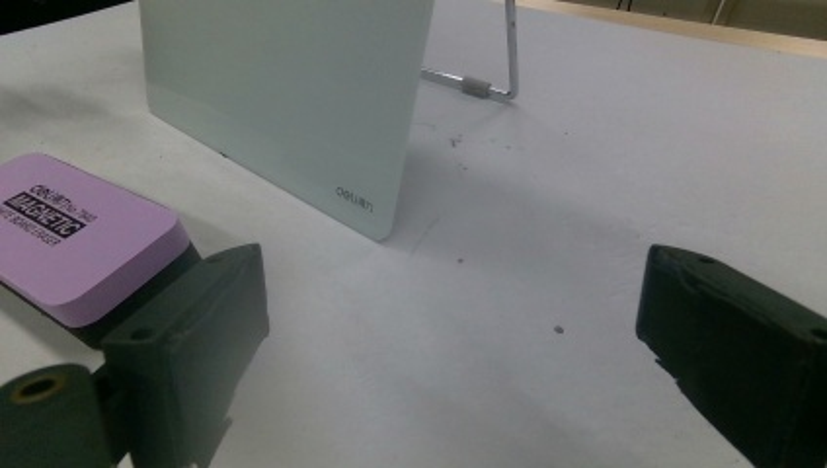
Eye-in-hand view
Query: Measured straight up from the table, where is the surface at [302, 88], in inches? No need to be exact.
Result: About 2 inches
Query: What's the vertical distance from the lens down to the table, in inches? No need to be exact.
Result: About 5 inches
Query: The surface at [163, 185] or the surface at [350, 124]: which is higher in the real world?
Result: The surface at [350, 124]
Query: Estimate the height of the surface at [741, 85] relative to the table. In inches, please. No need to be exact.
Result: About 0 inches
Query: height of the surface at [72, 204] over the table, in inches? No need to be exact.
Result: About 1 inch
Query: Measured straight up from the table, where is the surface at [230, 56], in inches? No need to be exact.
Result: About 2 inches
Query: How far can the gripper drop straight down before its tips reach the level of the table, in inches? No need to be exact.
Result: About 2 inches
